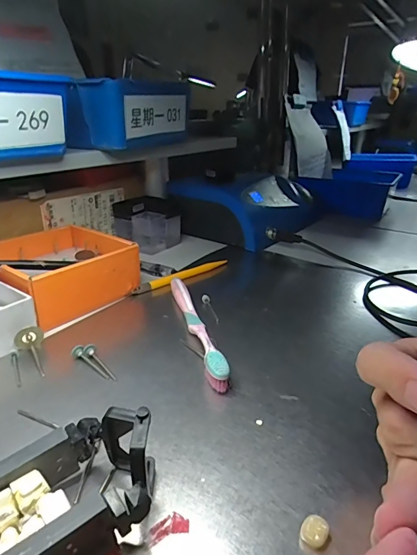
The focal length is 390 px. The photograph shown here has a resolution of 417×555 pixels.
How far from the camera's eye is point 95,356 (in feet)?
0.961

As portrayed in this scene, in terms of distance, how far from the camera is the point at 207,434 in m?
0.228

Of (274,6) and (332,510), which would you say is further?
(274,6)

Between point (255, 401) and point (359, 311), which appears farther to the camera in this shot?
point (359, 311)

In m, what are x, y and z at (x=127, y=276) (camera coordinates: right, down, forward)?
(-0.084, -0.001, 0.396)

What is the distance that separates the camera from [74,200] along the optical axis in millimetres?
471

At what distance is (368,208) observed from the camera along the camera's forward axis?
2.203ft

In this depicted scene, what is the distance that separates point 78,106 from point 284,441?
35.6 centimetres

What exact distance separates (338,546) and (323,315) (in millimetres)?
220

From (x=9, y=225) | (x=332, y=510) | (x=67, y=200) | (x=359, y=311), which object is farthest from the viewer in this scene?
(x=67, y=200)

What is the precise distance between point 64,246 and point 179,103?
217 millimetres

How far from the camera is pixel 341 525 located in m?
0.181

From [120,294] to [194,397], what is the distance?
0.572 feet

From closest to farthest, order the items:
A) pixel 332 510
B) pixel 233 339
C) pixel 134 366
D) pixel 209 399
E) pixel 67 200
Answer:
pixel 332 510
pixel 209 399
pixel 134 366
pixel 233 339
pixel 67 200

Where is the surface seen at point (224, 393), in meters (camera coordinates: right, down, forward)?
(0.010, 0.078, 0.258)

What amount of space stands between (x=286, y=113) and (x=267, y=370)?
572mm

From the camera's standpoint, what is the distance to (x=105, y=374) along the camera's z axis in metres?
0.278

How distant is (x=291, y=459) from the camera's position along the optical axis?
8.40 inches

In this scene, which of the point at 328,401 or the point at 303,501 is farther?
the point at 328,401

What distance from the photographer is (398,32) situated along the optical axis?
846mm

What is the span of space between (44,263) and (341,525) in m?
0.309

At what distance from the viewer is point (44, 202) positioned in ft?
1.441

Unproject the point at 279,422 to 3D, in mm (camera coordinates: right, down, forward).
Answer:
(44, 89, 238)
